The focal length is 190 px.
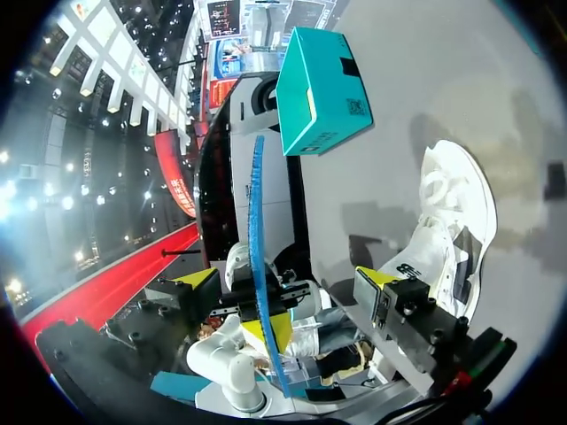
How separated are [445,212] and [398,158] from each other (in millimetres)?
190

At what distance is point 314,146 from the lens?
0.564 meters

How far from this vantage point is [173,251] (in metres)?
5.088

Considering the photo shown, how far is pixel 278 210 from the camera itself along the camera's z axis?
105.03 inches

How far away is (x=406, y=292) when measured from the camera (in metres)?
0.060

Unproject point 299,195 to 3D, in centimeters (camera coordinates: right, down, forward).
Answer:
(17.7, -12.5, 271.1)

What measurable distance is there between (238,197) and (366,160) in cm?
228.3

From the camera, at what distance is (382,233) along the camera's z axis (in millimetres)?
392

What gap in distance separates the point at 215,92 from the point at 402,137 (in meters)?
6.677

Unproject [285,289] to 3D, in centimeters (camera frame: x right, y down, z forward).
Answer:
(-0.3, 11.3, 22.8)

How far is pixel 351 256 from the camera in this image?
1.814 ft

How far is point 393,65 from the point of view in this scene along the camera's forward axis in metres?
0.243

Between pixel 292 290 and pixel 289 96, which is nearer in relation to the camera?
pixel 292 290

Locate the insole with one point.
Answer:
(257,239)

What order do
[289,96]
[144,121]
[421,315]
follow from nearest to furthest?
[421,315], [289,96], [144,121]

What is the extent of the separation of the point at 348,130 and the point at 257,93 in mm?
2628

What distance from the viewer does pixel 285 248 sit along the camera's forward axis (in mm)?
2721

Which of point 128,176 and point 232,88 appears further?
point 128,176
